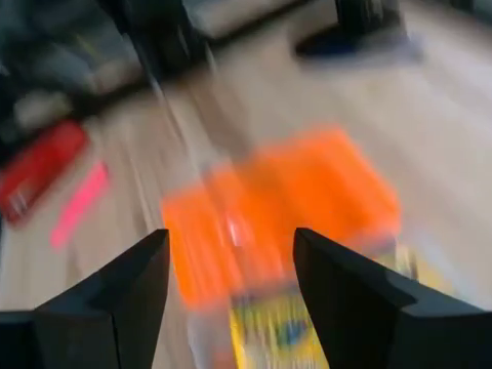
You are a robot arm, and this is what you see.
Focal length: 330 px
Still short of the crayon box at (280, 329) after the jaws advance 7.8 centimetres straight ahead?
Yes

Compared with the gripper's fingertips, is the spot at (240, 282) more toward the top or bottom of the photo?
The spot at (240, 282) is closer to the bottom edge than the gripper's fingertips.

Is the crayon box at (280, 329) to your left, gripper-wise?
No

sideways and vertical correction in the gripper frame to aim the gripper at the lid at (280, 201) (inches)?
Shift 2.9 inches right and 3.6 inches down.

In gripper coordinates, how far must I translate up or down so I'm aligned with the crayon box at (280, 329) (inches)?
Move 6.5 inches down.

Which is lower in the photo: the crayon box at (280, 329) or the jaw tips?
The crayon box at (280, 329) is lower in the photo.

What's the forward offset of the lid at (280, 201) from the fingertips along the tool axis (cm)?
24.4 centimetres from the fingertips.

